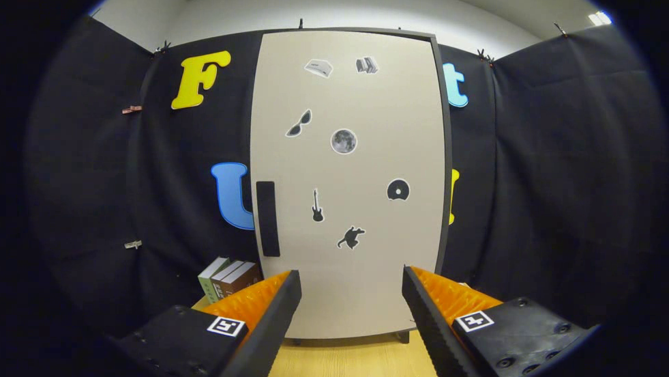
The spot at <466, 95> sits 84 centimeters from the camera.
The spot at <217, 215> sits 79 centimeters from the camera.
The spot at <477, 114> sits 85 centimeters from the camera.
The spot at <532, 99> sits 63 centimeters from the camera.
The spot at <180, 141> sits 76 centimeters from the camera.
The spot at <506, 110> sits 82 centimeters from the camera.
